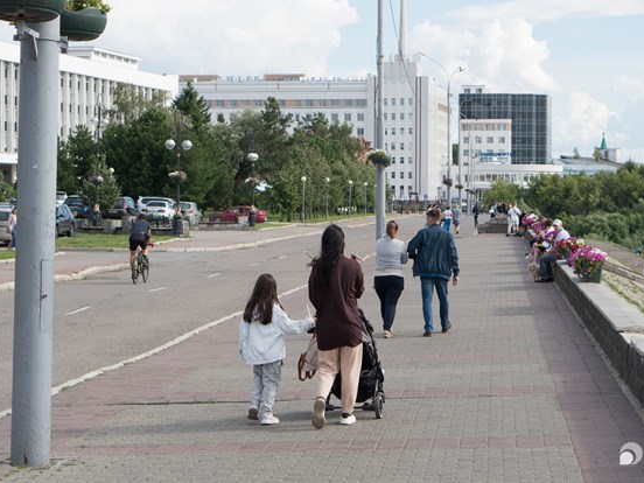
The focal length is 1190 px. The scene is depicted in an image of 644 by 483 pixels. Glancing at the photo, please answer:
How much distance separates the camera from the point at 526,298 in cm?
2381

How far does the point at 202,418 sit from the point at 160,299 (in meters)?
15.7

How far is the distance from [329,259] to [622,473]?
324 centimetres

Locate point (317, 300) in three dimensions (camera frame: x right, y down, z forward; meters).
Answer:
(-0.03, 0.49, 9.95)

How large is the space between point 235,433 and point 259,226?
6669cm

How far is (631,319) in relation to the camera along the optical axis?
13.7m

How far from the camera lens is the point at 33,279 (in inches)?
319

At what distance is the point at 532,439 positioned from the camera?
889cm

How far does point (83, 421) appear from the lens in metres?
10.4

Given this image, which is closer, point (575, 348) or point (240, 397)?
point (240, 397)

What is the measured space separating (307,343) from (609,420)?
7446mm

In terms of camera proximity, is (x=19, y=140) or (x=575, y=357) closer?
(x=19, y=140)

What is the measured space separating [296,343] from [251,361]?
21.8 feet

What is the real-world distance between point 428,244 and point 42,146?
936 cm

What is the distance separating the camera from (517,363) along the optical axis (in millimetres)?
13588

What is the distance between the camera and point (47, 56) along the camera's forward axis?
815cm

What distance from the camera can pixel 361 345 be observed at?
989cm

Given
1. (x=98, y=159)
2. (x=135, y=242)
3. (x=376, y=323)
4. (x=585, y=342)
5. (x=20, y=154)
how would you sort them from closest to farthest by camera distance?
1. (x=20, y=154)
2. (x=585, y=342)
3. (x=376, y=323)
4. (x=135, y=242)
5. (x=98, y=159)

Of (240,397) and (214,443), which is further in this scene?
(240,397)

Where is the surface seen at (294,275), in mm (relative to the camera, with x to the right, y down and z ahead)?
(-785, 988, 34235)

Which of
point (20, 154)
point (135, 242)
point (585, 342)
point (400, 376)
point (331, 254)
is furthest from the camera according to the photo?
point (135, 242)

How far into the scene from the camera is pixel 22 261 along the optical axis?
812 cm

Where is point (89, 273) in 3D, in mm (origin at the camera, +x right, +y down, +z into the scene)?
(-6630, 915, 34216)
